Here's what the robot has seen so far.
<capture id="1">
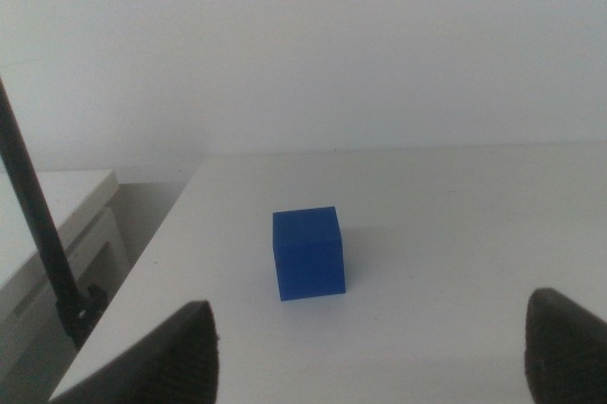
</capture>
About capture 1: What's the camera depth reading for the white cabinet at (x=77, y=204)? 550 millimeters.
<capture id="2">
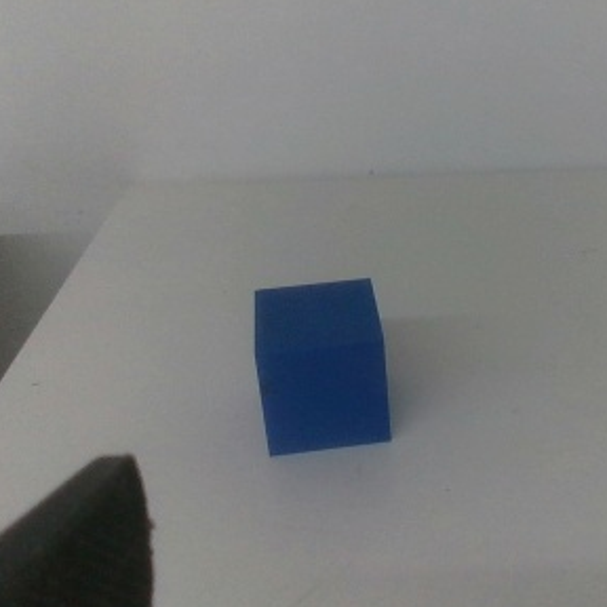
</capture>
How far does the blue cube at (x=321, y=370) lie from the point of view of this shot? 362 millimeters.
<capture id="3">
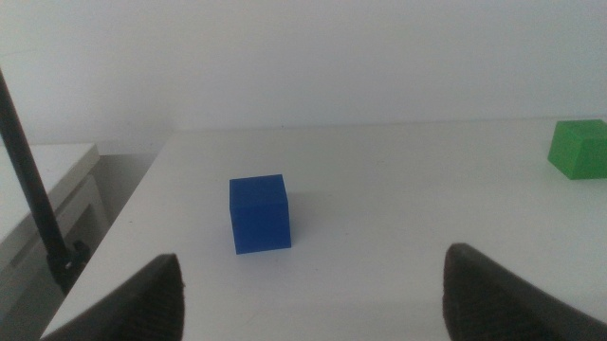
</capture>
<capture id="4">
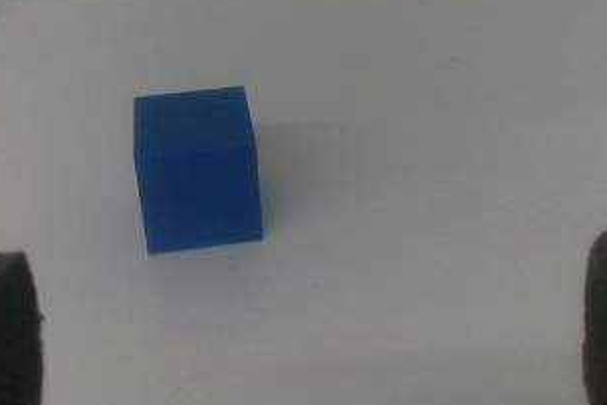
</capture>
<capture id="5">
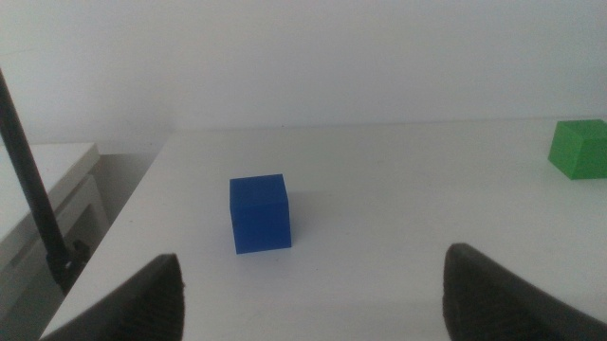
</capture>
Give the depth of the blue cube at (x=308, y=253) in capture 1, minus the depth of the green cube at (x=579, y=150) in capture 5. -94 millimeters.
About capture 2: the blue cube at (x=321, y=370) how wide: 48 millimeters.
